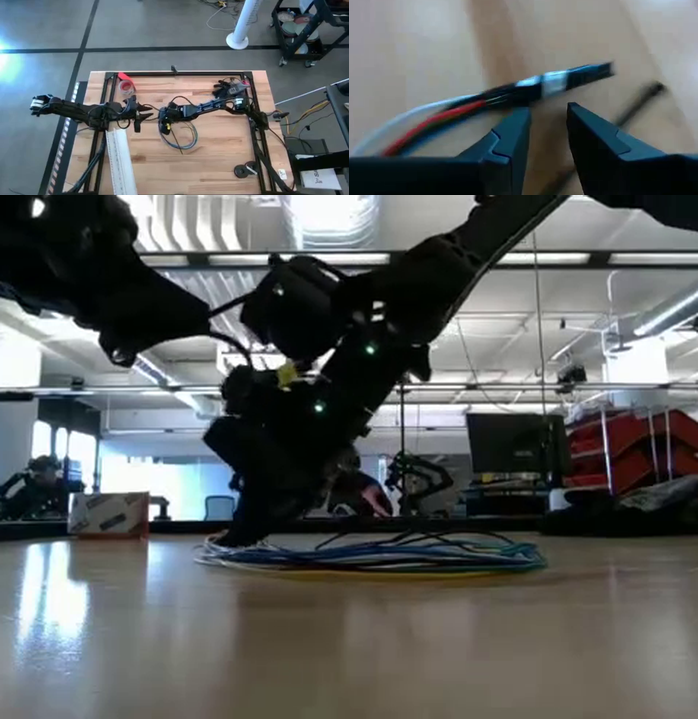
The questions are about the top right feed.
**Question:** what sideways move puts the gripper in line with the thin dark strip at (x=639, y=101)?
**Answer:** right by 4.0 centimeters

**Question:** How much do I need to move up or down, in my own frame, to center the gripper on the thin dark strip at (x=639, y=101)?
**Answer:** up by 0.9 centimeters

